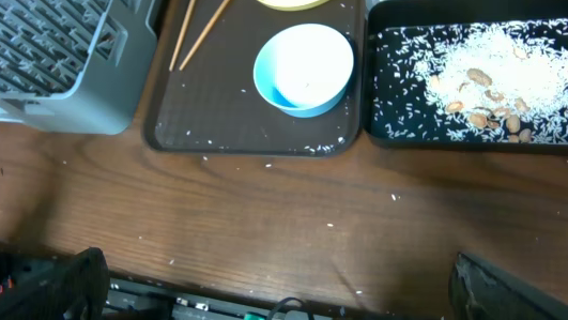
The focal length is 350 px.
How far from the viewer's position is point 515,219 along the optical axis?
0.34 meters

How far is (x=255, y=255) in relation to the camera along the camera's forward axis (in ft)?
1.30

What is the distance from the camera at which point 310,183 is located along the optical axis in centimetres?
40.8

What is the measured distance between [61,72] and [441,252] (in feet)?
2.00

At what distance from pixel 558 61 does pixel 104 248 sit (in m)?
0.58

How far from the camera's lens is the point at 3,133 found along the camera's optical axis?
577 millimetres

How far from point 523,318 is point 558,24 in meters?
0.46

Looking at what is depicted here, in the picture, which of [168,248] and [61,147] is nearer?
[168,248]

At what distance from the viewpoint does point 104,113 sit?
47.5 cm

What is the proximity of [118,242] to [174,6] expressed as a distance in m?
0.38

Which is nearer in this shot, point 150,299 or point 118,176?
point 150,299

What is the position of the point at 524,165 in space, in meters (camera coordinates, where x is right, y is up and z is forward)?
(0.243, -0.005, 0.356)

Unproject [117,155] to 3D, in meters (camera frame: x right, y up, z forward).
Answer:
(-0.244, 0.006, 0.497)

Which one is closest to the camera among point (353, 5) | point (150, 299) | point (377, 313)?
point (377, 313)

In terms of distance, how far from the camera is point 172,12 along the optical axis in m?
0.56

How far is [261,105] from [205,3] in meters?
0.23

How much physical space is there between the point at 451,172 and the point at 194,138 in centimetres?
31.8

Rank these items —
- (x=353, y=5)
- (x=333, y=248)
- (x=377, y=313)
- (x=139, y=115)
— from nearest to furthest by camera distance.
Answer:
(x=377, y=313) < (x=333, y=248) < (x=353, y=5) < (x=139, y=115)

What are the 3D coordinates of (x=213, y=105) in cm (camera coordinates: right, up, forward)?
(-9.9, 7.6, 47.9)

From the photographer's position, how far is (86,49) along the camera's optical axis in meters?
0.57

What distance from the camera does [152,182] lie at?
18.32 inches

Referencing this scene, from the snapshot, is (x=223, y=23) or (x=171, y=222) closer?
(x=171, y=222)

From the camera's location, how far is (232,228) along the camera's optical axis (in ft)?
1.36
